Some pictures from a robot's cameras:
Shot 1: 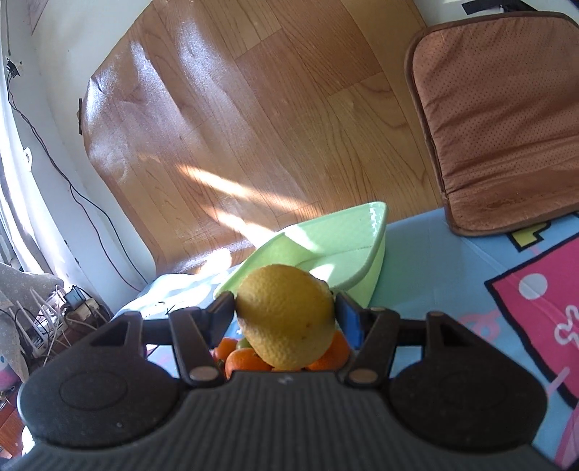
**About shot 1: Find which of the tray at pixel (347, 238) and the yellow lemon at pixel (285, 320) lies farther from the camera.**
tray

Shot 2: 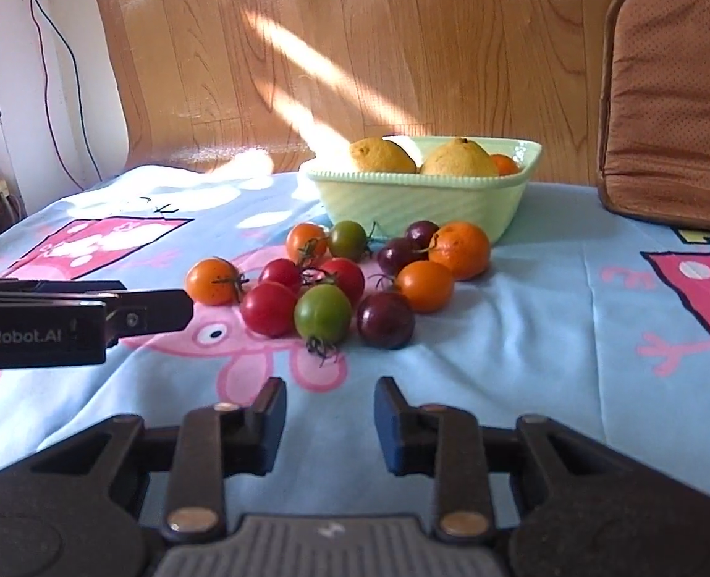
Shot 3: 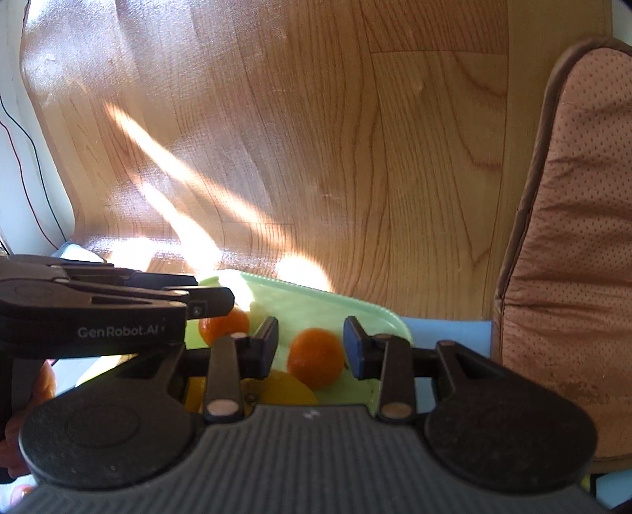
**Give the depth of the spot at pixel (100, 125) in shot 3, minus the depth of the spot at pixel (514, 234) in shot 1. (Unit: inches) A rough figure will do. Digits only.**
4

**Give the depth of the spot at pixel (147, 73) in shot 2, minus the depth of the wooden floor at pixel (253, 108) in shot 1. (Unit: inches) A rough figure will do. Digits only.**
9

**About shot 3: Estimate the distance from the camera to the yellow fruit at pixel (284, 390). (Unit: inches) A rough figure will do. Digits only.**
5

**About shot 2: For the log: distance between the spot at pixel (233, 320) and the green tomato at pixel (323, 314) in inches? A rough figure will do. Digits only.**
3

